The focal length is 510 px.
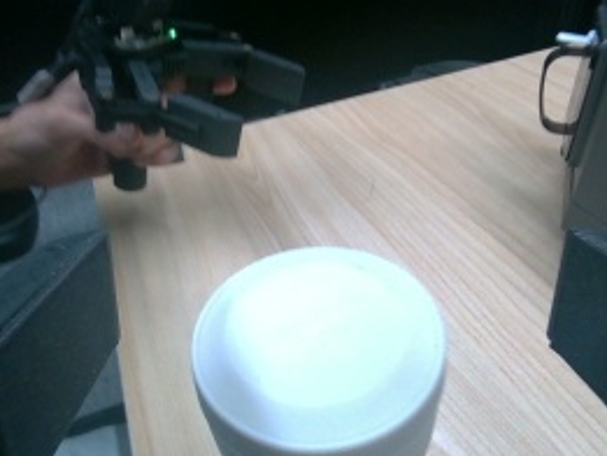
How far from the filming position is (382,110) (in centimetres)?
53.7

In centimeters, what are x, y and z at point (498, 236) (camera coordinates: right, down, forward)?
(13.5, 0.6, 35.4)

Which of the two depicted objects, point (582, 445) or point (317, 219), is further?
point (317, 219)

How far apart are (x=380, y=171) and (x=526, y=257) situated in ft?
0.48

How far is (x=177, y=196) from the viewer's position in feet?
1.42

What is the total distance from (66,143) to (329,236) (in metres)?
0.19

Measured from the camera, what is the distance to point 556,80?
562 mm

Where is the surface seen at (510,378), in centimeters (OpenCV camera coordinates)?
(10.5, 7.6, 26.1)

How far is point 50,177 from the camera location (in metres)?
0.36

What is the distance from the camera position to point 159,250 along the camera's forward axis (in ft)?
1.22

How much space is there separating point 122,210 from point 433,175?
0.862 feet

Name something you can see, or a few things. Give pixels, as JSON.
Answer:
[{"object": "white-capped spice jar", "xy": [317, 366]}]

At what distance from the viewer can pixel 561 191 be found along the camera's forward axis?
393mm

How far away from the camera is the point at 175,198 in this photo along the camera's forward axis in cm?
42.8

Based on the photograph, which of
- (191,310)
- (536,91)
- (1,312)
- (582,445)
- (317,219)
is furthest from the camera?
(536,91)

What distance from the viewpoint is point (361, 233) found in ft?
1.22

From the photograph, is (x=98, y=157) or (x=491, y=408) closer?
(x=491, y=408)

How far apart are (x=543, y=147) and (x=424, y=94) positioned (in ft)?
0.52
